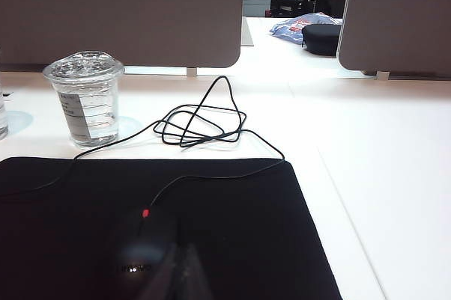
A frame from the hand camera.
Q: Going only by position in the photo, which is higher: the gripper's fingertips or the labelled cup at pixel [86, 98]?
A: The labelled cup at pixel [86, 98] is higher in the photo.
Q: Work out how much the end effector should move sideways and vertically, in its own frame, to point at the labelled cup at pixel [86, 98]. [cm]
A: Shift 15.6 cm left and 10.8 cm down.
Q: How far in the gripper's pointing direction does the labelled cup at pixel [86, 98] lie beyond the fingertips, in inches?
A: That'd be 12.2 in.
